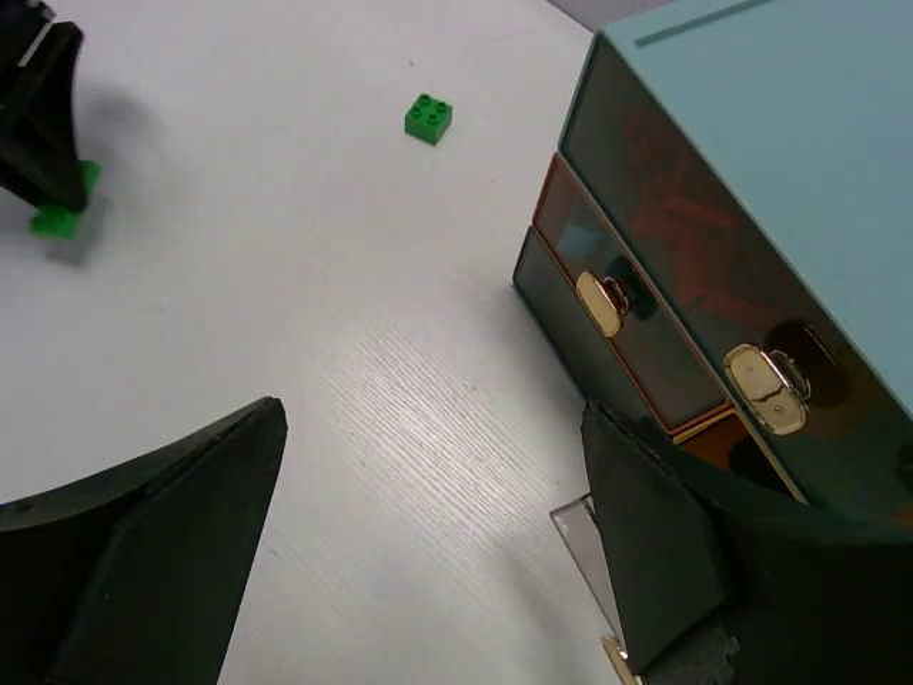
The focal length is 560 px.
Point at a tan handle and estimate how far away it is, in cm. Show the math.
Location: (604, 298)
Opposite edges: (587, 271), (621, 326)
Size in the image = √((621 - 587)² + (326 - 271)²) = 65 px
Actual size ≈ 3.6 cm
Distance = focal length · actual size / size in the image = 560 · 3.6 / 65 = 31.0 cm
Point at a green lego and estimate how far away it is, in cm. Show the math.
Location: (430, 117)
Opposite edges: (409, 110), (449, 127)
Size in the image = √((449 - 409)² + (127 - 110)²) = 43 px
Actual size ≈ 3.7 cm
Distance = focal length · actual size / size in the image = 560 · 3.7 / 43 = 48.2 cm
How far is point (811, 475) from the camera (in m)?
0.24
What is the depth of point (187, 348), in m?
0.41
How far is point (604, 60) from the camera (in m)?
0.24
